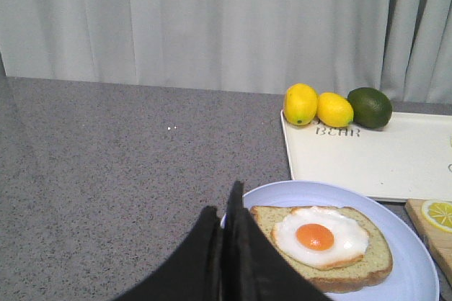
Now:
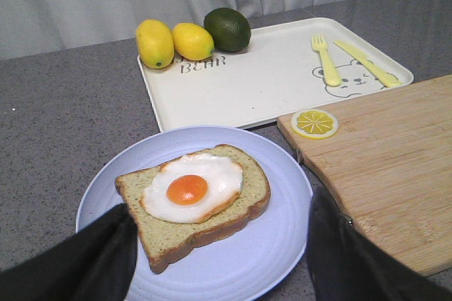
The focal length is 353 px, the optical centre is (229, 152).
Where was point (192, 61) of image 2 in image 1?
[328, 126]
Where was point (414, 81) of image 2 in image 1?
out of view
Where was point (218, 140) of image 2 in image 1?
[345, 202]
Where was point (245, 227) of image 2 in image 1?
[361, 290]
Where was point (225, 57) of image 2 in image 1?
[360, 130]
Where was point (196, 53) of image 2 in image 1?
[334, 120]
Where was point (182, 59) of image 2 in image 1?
[319, 122]
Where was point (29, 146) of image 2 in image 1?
[183, 160]
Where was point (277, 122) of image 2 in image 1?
[405, 204]
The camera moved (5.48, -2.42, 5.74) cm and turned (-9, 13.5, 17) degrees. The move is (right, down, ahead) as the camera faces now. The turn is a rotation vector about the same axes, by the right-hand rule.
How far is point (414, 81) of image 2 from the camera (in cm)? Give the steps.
Match in image 1: out of view, so can't triangulate
Depth by eye ≈ 53.4 cm
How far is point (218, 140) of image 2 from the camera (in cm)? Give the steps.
Match in image 1: (345, 202)
Lens distortion: small
With the camera's turn undone = (345, 202) rotated by (9, -13.5, -17) degrees = (260, 123)
Parallax in x = 260 − 218 = 42 px
Pixels from centre = 260 − 229 = 31 px
Depth = (focal length × move right − pixels from centre × move ahead) ÷ parallax = (353 × 5.48 − 31 × 5.74) ÷ 42 = (1934.44 − 177.94) ÷ 42 = 1756.5 ÷ 42 = 41.8 cm
